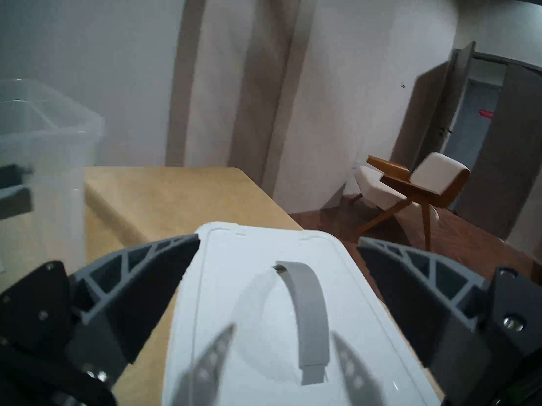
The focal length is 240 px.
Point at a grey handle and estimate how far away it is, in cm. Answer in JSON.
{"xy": [308, 312], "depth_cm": 18.1}
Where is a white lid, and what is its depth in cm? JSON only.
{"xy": [266, 329], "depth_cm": 19.7}
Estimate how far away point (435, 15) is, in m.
2.48
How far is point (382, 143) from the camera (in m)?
2.77
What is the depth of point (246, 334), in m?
0.19
